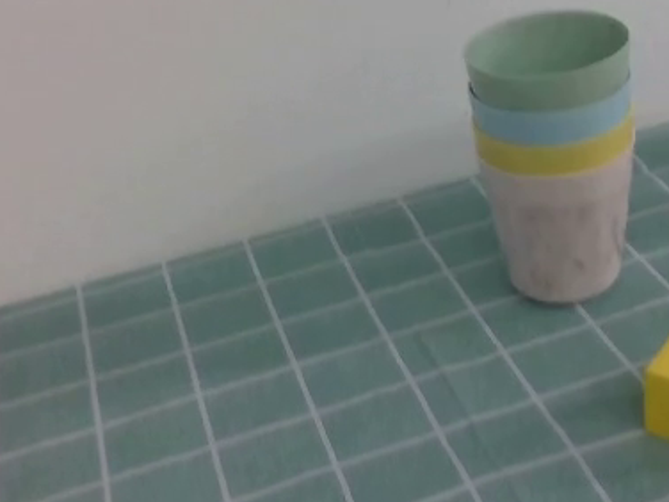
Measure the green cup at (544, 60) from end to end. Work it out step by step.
Actual span ≈ 7.6 cm
Edges: (465, 60), (627, 60)
Span in pixels = 627 - 465 = 162 px
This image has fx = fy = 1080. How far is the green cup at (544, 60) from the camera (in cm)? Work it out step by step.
Depth = focal length · actual span / span in pixels = 1080 · 7.6 / 162 = 50.7 cm
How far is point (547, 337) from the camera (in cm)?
56.1
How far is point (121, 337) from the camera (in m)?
0.606
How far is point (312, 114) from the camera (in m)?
0.654
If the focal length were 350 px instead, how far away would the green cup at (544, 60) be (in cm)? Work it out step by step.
Depth = focal length · actual span / span in pixels = 350 · 7.6 / 162 = 16.4 cm
